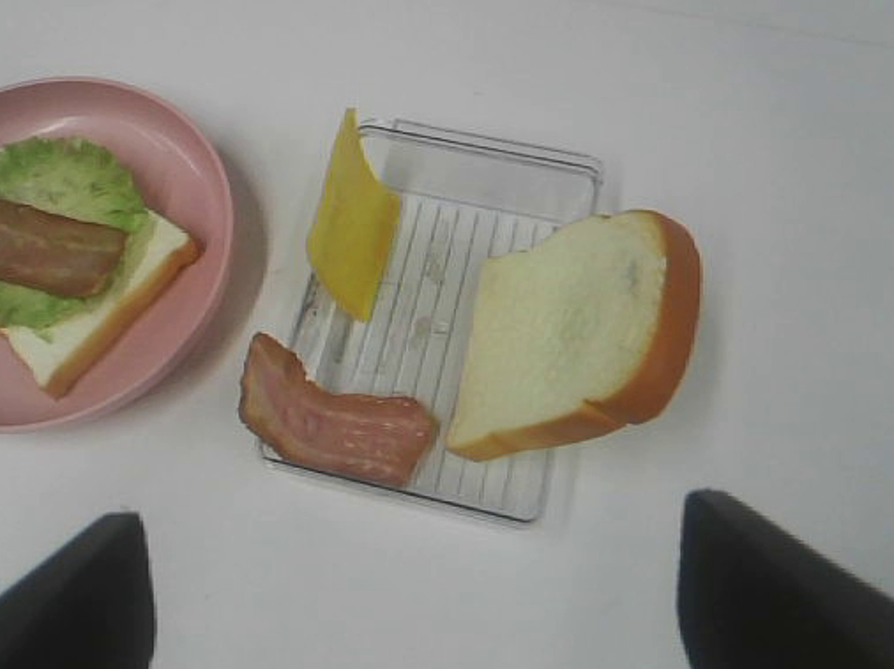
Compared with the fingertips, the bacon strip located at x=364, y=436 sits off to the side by 1.3 cm to the left.
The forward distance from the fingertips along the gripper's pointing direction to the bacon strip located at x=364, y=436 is 29.0 cm.
